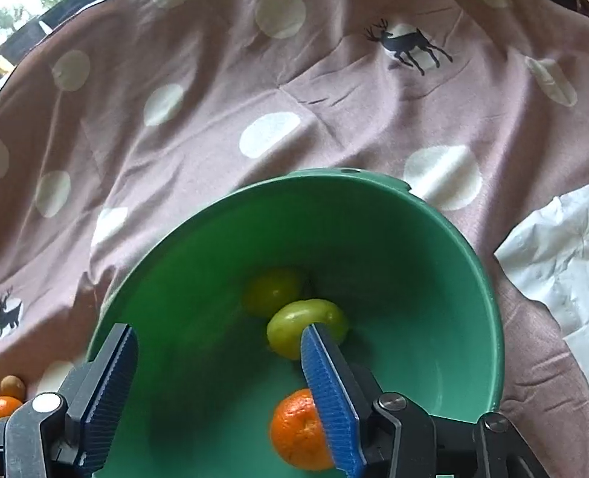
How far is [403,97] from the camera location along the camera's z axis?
32.6 centimetres

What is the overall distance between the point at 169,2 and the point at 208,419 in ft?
1.701

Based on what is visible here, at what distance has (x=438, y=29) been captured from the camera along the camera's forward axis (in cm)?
36.1

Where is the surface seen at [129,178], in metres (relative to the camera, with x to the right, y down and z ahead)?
(-0.188, -0.070, 0.395)

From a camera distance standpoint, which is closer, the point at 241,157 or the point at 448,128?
the point at 448,128

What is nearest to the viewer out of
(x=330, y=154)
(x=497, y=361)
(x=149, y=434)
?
(x=497, y=361)

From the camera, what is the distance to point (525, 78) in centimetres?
27.8

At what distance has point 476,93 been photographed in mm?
316

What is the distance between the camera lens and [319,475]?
17.2 cm

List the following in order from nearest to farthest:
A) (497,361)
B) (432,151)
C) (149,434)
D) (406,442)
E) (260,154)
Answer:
1. (406,442)
2. (497,361)
3. (149,434)
4. (432,151)
5. (260,154)

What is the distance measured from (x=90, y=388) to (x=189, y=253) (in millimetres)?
151

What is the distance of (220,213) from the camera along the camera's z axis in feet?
0.712

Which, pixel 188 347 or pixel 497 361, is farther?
pixel 188 347

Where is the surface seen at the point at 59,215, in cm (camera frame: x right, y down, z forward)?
(-30.5, -3.1, 41.7)

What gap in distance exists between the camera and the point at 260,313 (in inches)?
9.24

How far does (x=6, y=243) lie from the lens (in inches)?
17.59

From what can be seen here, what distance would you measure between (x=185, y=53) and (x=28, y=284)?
14.62 inches

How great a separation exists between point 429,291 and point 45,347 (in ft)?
1.073

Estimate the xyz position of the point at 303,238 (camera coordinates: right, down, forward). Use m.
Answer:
(0.006, 0.000, 0.226)

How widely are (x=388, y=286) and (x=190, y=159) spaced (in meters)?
0.269

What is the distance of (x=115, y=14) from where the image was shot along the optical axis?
44.6 centimetres

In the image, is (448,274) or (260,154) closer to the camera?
(448,274)

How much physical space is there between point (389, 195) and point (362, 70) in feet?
0.864
